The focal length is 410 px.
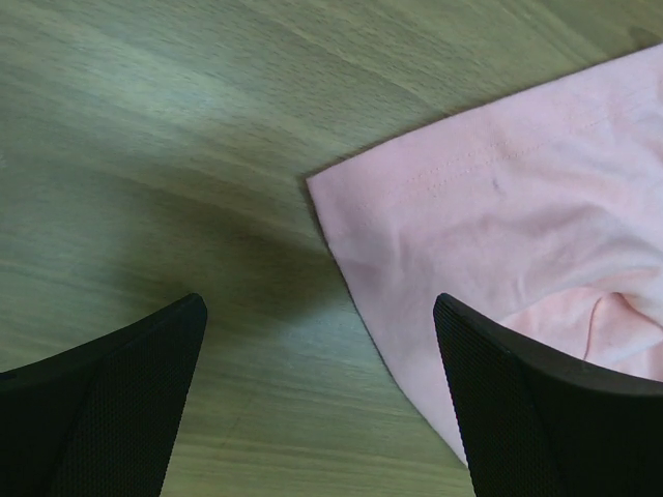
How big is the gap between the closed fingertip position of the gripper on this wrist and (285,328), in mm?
26

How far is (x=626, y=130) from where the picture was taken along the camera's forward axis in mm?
191

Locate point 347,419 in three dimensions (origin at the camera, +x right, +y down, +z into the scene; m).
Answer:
(0.006, 0.077, 0.187)

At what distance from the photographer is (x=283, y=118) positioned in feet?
0.485

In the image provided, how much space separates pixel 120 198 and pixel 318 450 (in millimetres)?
137

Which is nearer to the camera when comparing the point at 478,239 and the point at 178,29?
the point at 178,29

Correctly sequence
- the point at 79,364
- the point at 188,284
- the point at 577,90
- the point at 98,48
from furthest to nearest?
the point at 577,90, the point at 188,284, the point at 98,48, the point at 79,364

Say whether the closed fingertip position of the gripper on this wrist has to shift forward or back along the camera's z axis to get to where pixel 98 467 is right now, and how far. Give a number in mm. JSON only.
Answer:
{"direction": "back", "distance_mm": 66}

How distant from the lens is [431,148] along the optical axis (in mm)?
166

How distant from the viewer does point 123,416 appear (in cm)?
9.3

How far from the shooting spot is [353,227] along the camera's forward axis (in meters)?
0.165

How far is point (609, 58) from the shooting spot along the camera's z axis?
0.181 metres

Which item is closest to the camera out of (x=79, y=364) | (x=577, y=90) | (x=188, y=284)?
(x=79, y=364)

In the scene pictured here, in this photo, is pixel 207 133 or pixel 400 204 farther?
pixel 400 204

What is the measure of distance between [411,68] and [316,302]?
0.329 feet

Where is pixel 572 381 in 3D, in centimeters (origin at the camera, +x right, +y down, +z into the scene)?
(4.1, 2.2, 7.0)

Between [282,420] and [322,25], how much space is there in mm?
160

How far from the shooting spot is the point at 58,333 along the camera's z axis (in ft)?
0.473

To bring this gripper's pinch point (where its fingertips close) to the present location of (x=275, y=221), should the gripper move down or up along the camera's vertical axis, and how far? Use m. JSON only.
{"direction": "up", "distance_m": 0.031}

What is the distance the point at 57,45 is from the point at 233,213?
75mm

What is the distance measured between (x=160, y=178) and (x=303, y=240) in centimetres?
5.7

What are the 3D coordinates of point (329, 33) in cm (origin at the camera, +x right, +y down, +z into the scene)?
(-0.2, -7.9, 14.5)

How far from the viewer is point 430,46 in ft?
0.514

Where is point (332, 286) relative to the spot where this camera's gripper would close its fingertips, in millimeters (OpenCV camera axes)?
(5, -5, 20)

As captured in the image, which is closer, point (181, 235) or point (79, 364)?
point (79, 364)

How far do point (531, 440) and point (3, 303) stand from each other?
163 millimetres

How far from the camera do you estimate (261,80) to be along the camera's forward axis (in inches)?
5.63
